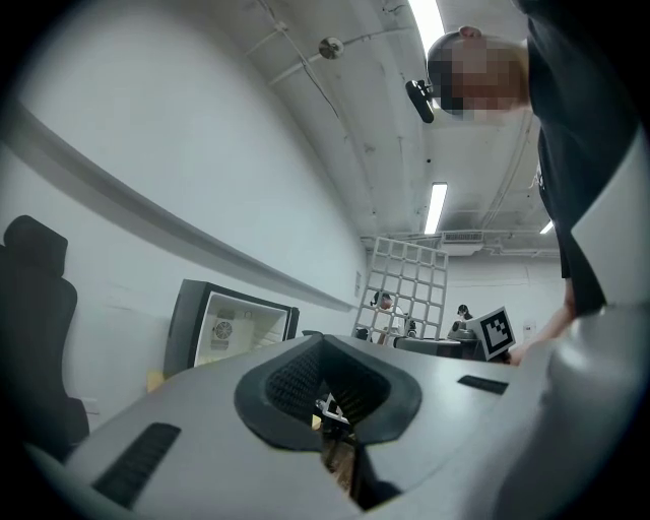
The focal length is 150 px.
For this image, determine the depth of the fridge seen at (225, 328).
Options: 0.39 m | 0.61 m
0.61 m
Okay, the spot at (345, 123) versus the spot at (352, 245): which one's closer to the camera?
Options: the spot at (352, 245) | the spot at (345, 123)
the spot at (345, 123)
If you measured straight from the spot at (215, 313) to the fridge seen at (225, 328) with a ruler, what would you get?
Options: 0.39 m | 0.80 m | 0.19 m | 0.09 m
0.09 m
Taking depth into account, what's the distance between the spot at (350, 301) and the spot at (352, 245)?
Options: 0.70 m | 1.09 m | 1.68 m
1.09 m
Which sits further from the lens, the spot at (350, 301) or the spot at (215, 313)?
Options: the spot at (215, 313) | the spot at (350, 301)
the spot at (350, 301)
